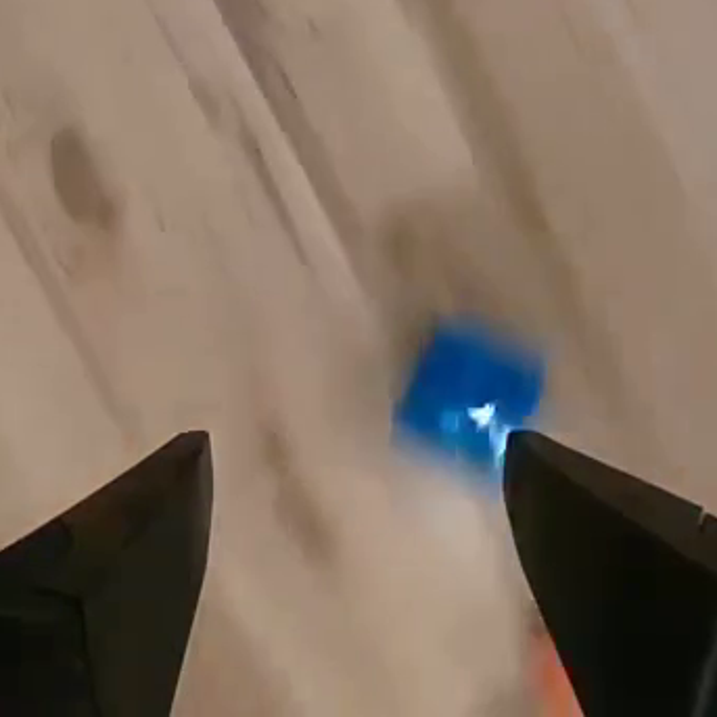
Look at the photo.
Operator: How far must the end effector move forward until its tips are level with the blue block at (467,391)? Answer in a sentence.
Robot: Projected onto the approach axis, the distance from the fingertips to the blue block at (467,391) comes to 6.7 centimeters.
